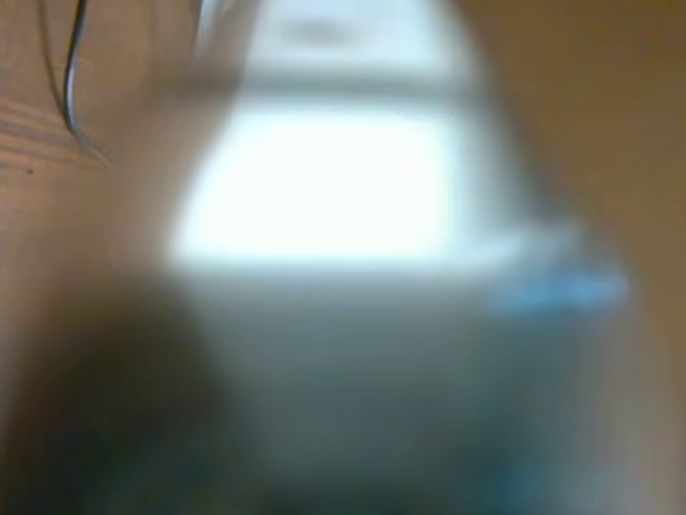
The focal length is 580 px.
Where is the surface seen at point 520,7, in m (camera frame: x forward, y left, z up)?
(0.875, -0.272, 0.381)

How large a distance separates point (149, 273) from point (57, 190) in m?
0.16

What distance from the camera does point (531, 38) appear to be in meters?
0.87

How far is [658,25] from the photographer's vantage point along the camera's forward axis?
2.792 feet

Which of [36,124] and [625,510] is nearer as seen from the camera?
[36,124]

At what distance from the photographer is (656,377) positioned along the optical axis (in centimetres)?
87.9

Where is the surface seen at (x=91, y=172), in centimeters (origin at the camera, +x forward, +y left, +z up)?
(39.9, 17.5, 5.9)

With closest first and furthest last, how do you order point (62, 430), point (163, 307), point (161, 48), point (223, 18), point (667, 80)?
point (62, 430) → point (161, 48) → point (163, 307) → point (223, 18) → point (667, 80)

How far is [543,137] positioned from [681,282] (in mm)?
304

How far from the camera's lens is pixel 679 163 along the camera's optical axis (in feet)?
2.80

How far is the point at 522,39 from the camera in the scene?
2.871 ft

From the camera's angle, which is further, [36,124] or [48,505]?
[48,505]

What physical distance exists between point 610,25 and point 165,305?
76.8cm

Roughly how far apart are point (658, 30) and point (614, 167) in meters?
0.21

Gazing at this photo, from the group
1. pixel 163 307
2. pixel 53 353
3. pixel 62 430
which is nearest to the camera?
pixel 53 353

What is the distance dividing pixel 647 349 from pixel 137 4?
0.84 metres

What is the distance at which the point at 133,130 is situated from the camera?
1.466ft

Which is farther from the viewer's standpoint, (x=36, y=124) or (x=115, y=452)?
(x=115, y=452)

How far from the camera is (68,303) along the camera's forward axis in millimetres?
405

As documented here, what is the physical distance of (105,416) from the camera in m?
0.47

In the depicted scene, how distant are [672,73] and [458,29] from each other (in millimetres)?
325

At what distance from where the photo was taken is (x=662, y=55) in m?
0.85

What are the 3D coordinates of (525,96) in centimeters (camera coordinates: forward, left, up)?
(87.9, -28.1, 24.7)
